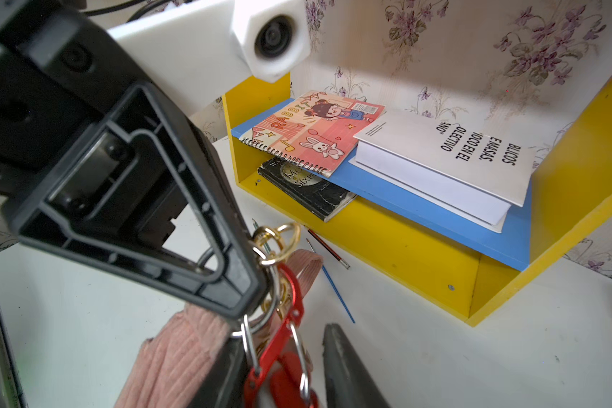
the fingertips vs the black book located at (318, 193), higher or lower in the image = lower
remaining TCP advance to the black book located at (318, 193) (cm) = 40.9
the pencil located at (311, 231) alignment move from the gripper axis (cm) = right: 5.2; down: 18.0
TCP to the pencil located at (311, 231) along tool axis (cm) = 34.2
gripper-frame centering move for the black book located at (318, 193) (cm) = right: 7.2; down: 13.5
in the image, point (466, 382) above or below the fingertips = below
